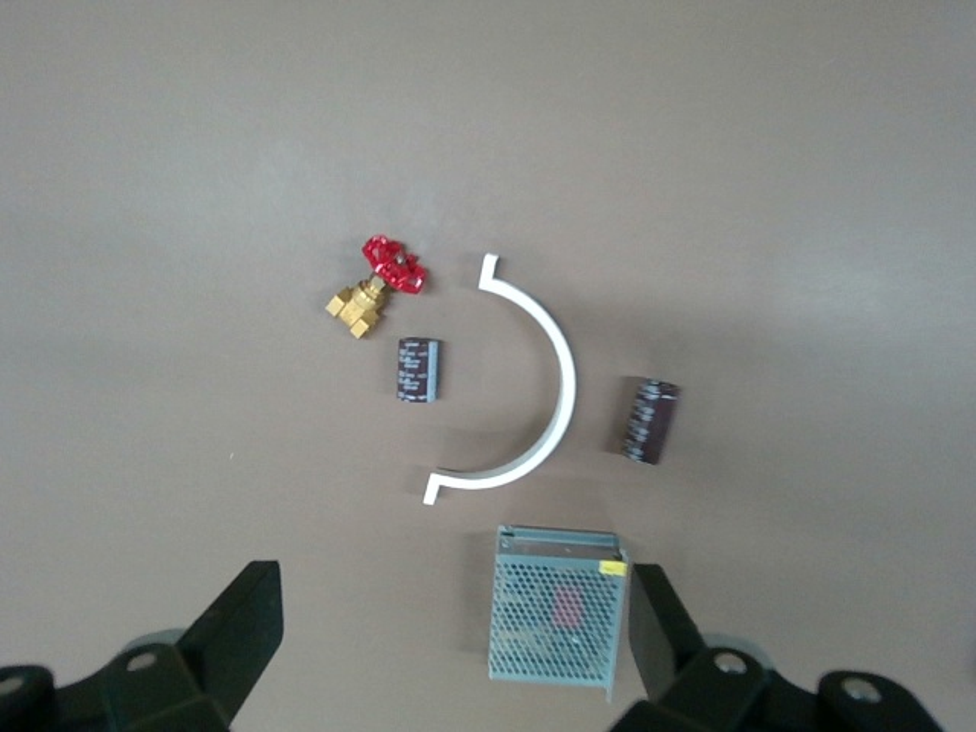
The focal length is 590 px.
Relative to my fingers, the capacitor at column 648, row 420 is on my right.
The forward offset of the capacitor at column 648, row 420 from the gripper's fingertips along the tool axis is 278 millimeters.
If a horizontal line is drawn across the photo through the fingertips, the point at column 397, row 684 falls below it.
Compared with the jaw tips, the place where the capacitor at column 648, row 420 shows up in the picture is higher.
